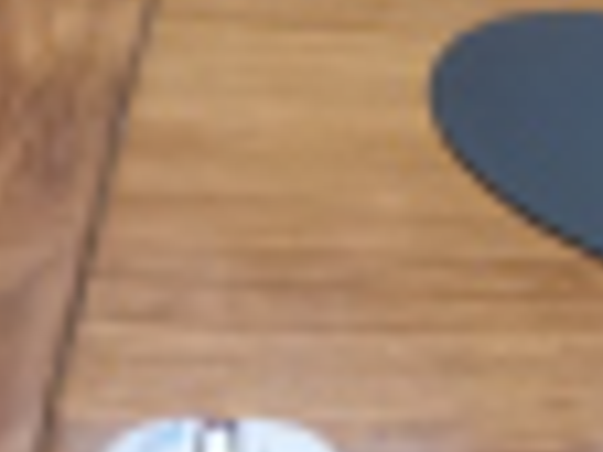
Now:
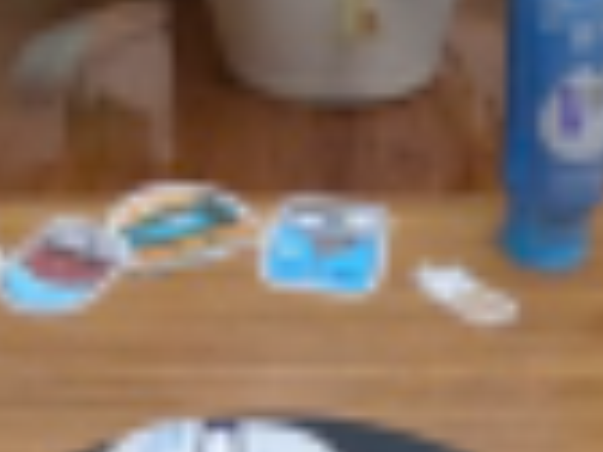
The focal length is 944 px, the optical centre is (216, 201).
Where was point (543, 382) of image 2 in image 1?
out of view
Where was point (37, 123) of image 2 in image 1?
out of view
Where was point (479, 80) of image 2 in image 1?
out of view
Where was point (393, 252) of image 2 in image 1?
out of view
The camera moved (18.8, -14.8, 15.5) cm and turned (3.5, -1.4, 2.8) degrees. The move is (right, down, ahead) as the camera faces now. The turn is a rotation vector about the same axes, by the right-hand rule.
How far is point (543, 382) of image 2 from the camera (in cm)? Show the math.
Same point in image 1: out of view, so can't triangulate
Depth ≈ 31.2 cm
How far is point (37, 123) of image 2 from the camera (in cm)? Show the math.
Same point in image 1: out of view, so can't triangulate
Depth ≈ 83.7 cm
